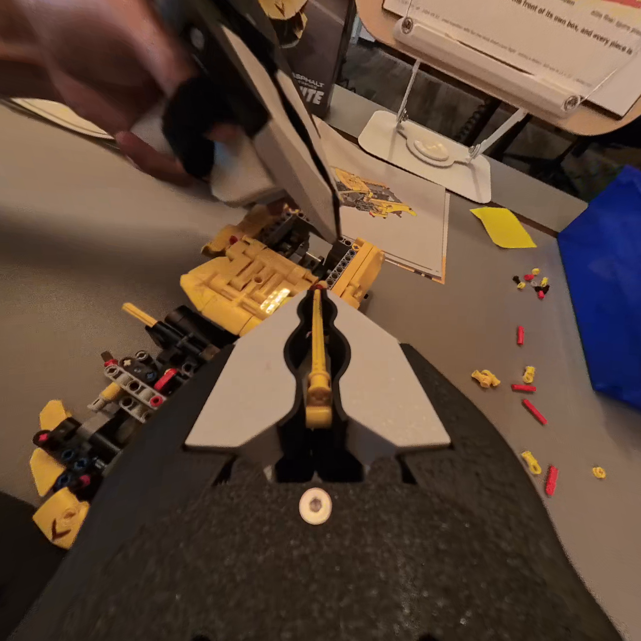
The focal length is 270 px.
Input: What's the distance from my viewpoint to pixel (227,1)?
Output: Roughly 0.119 m.
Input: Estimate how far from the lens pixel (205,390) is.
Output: I'd say 0.078 m.
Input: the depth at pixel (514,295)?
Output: 0.318 m or so.
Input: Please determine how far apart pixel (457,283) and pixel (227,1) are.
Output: They're about 0.288 m apart.
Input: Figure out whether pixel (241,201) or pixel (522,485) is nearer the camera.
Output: The closer one is pixel (522,485).
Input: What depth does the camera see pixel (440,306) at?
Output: It's roughly 0.280 m from the lens.
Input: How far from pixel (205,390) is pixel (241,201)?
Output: Around 0.120 m, point to point.
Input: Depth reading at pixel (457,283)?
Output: The camera is 0.305 m from pixel (457,283).
